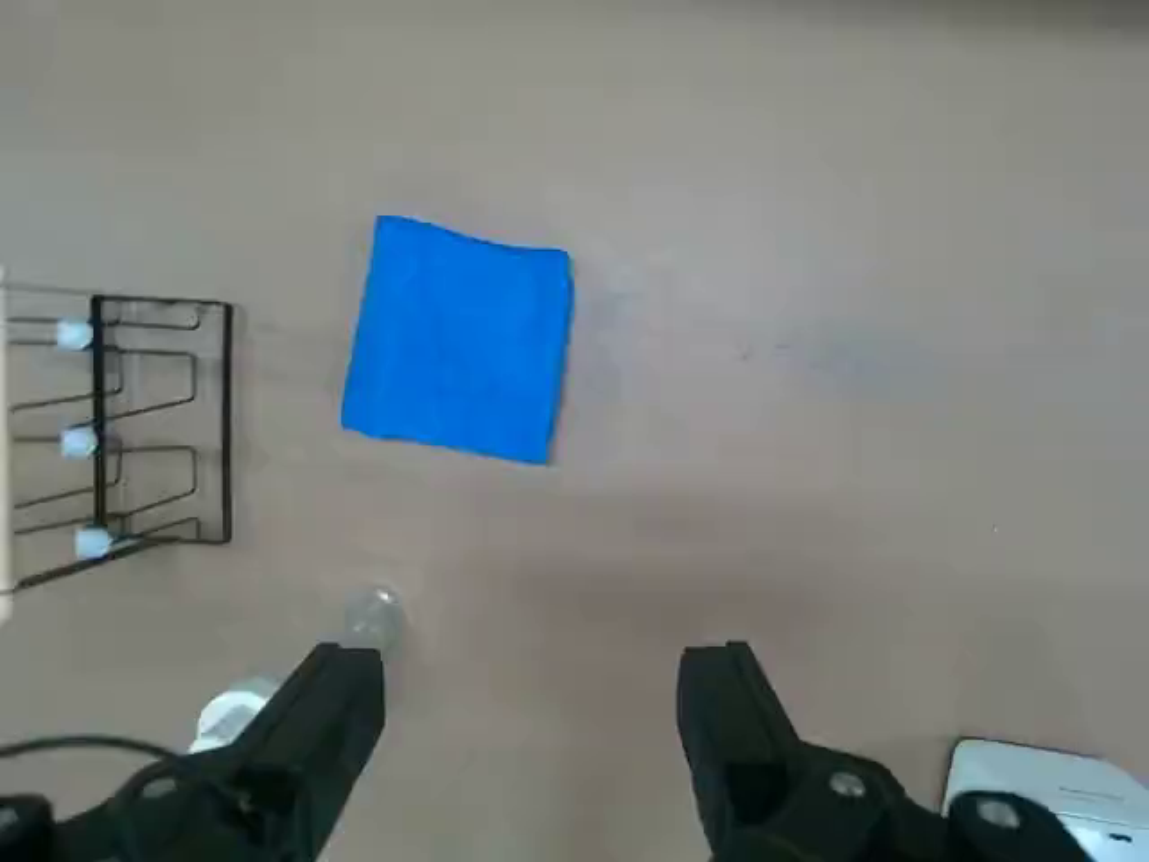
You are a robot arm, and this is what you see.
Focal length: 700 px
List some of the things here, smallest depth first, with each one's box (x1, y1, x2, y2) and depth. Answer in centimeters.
white device: [943, 740, 1149, 862]; 52.1 cm
blue cloth: [341, 216, 573, 463]; 58.7 cm
clear plastic bottle: [190, 585, 406, 752]; 64.6 cm
black wire rack: [4, 284, 235, 593]; 65.9 cm

